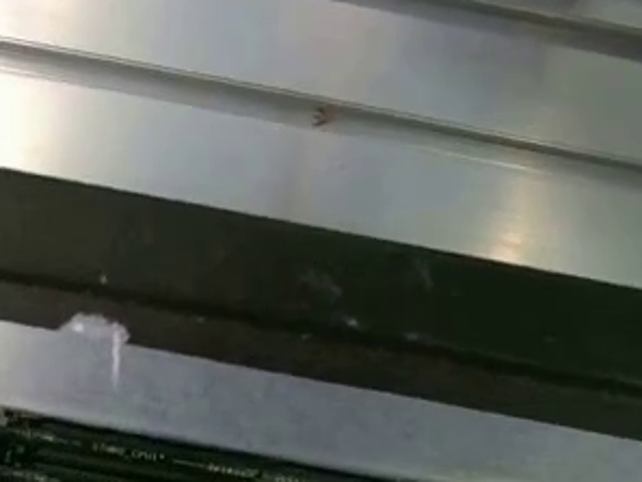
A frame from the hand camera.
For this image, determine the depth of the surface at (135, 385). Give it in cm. 6.5
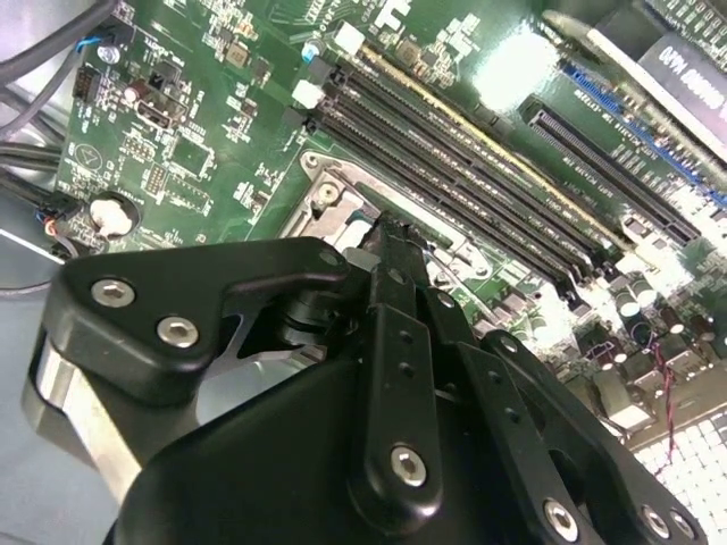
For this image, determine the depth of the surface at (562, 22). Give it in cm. 11.4
